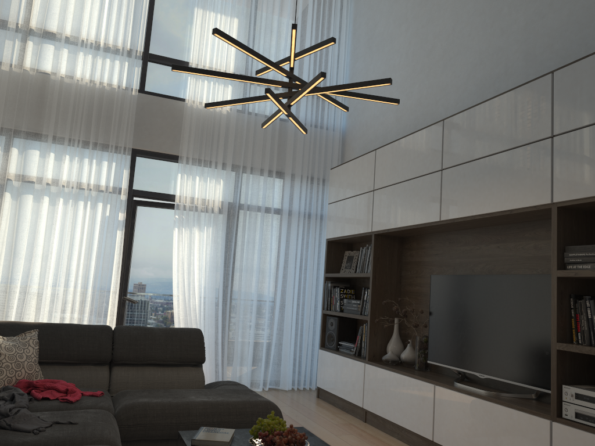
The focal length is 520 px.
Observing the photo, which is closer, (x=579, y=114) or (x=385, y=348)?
(x=579, y=114)

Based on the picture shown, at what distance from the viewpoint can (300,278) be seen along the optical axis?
5.92m

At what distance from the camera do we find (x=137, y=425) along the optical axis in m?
2.84

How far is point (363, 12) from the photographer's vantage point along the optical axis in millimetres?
6230

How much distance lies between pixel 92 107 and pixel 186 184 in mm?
1231

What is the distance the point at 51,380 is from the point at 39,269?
2206 mm

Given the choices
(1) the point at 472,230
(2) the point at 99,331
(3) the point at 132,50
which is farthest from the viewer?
(3) the point at 132,50

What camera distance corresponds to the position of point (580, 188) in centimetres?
275

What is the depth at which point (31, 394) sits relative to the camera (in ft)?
9.47

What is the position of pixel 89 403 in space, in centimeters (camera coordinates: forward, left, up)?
(284, 115, -100)

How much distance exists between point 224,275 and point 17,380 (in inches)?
107

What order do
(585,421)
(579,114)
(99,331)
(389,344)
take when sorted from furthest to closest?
(389,344), (99,331), (579,114), (585,421)

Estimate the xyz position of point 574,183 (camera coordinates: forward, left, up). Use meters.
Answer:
(2.79, -1.50, 0.22)

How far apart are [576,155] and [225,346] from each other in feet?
12.7

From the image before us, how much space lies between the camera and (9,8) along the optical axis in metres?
5.07

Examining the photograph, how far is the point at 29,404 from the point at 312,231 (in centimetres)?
371

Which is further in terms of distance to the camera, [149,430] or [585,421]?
[149,430]

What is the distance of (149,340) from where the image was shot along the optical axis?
3671mm

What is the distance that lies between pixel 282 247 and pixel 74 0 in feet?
11.1

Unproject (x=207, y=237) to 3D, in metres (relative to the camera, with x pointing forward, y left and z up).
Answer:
(5.47, 0.95, -0.15)

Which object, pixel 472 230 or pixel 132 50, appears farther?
pixel 132 50

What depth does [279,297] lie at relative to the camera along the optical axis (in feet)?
18.9

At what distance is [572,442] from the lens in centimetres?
263
